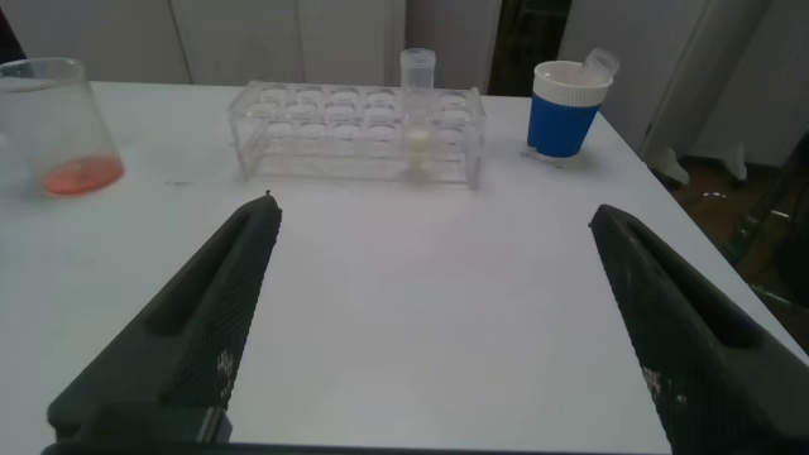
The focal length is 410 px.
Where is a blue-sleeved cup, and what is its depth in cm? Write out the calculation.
Pixel: (571, 89)
Edge pixels: (564, 160), (575, 62)
Apparent size = √((575 - 564)² + (160 - 62)²) = 99 px
Actual size ≈ 10.4 cm
Depth = focal length × actual size / apparent size = 410 × 10.4 / 99 = 43.1 cm
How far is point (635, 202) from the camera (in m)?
0.405
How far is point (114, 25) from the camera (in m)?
1.199
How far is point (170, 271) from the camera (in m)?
0.316
